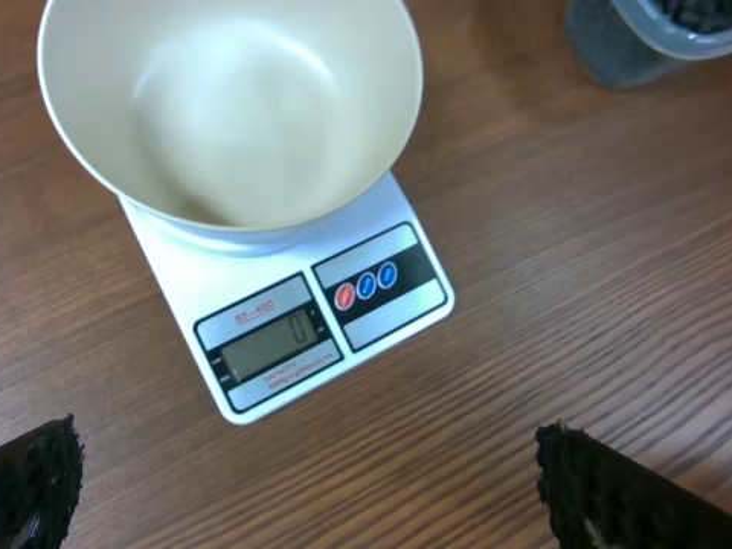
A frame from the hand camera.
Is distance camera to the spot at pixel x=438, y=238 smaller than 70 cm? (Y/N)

Y.

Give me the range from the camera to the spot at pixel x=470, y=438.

Around 30.4 cm.

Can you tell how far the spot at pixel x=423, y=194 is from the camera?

Around 33.5 cm.

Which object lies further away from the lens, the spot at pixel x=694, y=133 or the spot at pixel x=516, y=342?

The spot at pixel x=694, y=133.

